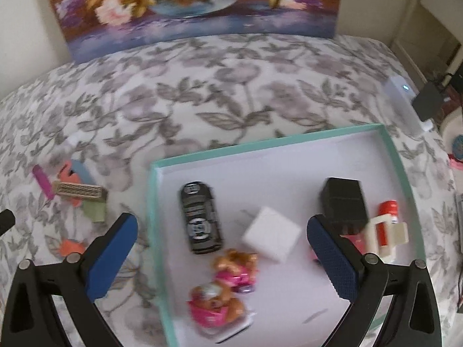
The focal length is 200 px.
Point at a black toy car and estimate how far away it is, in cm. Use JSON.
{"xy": [201, 217], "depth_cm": 17.7}
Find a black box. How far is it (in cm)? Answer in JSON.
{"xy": [344, 201], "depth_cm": 16.1}
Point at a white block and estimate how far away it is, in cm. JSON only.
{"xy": [271, 233], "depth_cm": 16.7}
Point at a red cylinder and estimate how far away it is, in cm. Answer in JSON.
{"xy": [388, 207], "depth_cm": 16.7}
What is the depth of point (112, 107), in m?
0.287
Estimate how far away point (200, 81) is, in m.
0.291
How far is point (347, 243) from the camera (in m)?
0.072
